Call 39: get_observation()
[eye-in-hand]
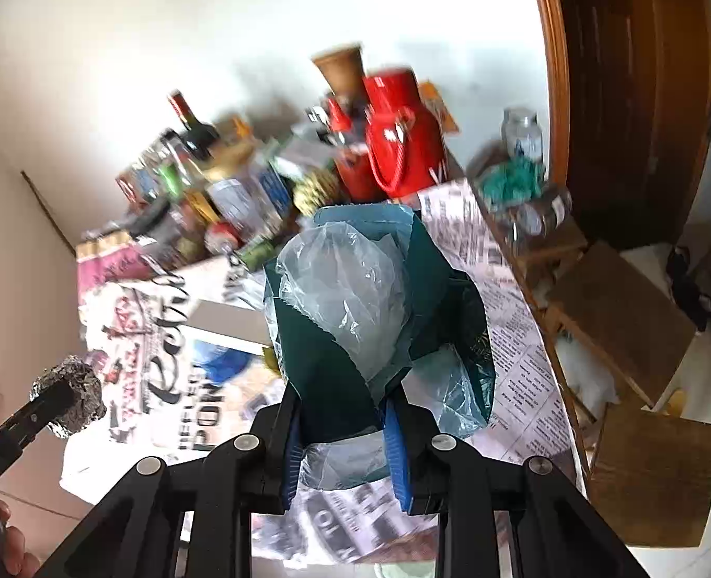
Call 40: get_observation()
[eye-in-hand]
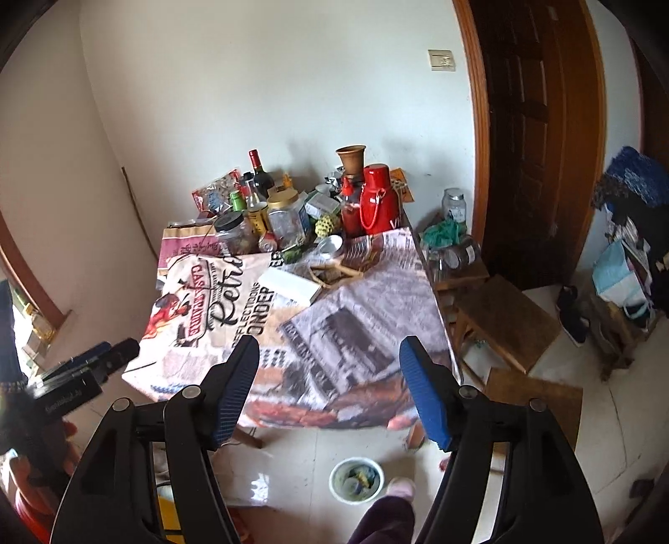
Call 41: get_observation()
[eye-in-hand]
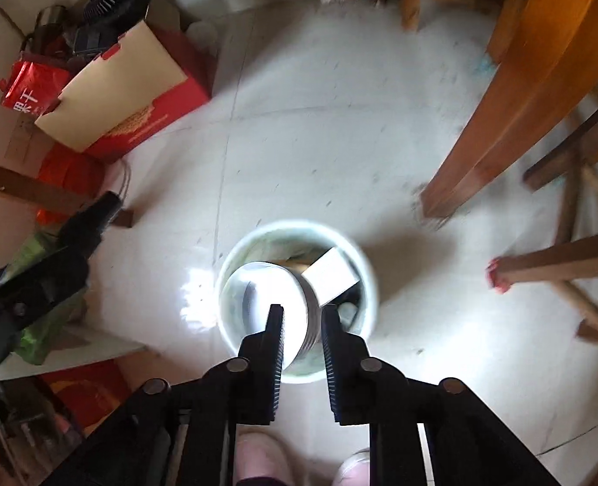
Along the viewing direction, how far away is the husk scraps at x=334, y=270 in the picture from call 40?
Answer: 57.9 cm
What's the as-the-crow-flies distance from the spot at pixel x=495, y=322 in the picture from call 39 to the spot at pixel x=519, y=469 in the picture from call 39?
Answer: 26.5 cm
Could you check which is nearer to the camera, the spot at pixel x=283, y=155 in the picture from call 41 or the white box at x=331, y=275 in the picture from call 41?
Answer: the white box at x=331, y=275 in the picture from call 41
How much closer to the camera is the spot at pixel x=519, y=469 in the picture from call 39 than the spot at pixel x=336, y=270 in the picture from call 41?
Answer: 25.9 cm
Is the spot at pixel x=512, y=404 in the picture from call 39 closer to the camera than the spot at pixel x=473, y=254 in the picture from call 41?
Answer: yes
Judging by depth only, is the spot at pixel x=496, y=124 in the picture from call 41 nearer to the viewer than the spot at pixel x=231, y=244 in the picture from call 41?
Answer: yes
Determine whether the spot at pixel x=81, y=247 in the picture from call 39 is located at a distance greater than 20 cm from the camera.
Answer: yes
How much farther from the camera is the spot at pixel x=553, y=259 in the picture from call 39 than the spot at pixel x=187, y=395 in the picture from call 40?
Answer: 58.7 cm
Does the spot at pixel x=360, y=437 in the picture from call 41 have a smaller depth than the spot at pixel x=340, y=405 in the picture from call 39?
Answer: no
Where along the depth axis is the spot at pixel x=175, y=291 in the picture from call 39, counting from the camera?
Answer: 51.0 cm
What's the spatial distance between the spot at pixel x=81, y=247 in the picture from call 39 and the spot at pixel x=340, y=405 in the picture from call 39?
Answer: 78.7 cm
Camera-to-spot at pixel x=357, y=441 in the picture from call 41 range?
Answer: 39.3 cm
